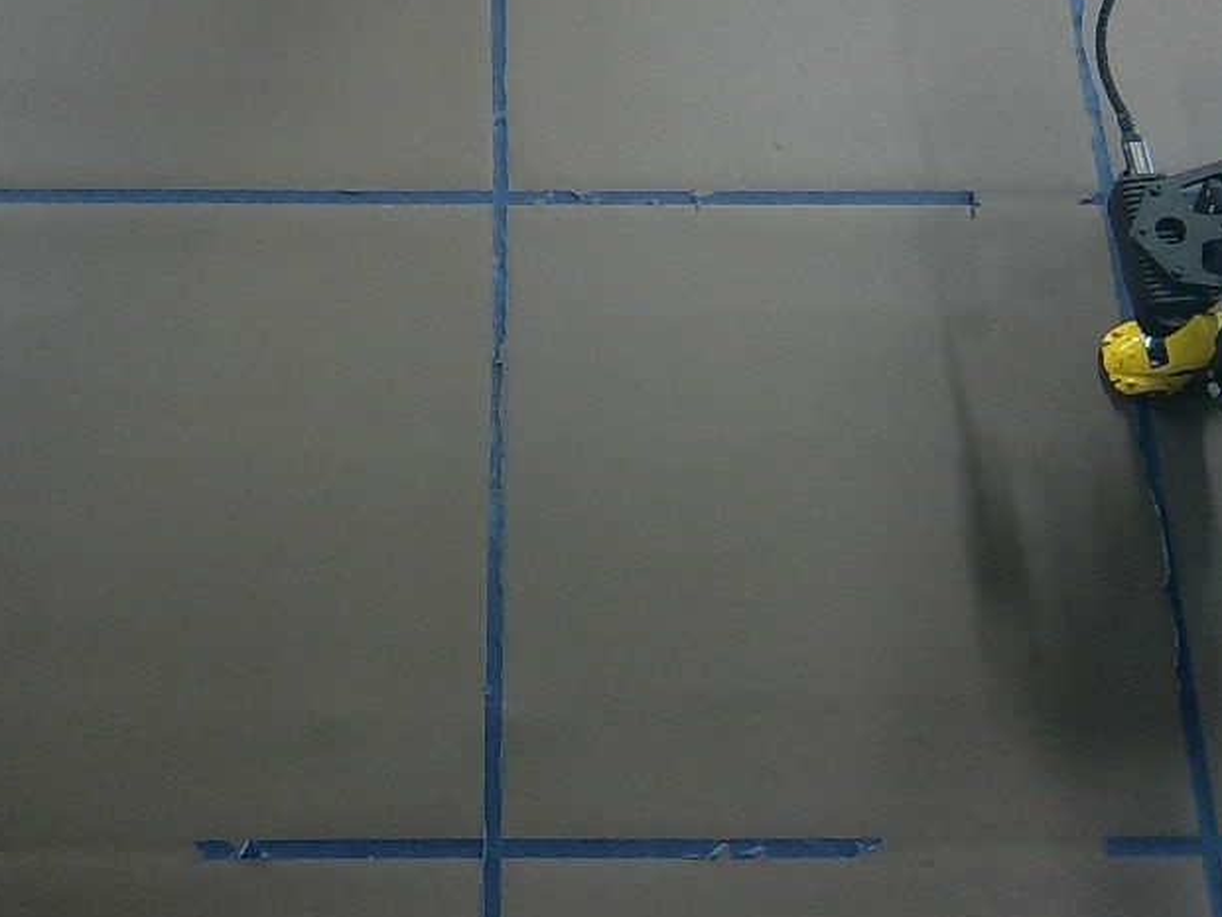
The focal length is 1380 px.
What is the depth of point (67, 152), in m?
0.906
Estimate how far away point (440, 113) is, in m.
0.925
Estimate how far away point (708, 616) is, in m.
0.801
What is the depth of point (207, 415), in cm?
84.6
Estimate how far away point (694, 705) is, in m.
0.787
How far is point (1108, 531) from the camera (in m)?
0.822
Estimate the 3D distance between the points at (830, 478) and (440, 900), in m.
0.330
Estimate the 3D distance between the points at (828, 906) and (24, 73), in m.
0.725
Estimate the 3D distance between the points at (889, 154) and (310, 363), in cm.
40.1
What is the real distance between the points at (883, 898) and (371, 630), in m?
0.319
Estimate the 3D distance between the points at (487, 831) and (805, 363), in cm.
33.7
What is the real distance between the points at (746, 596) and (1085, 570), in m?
0.203
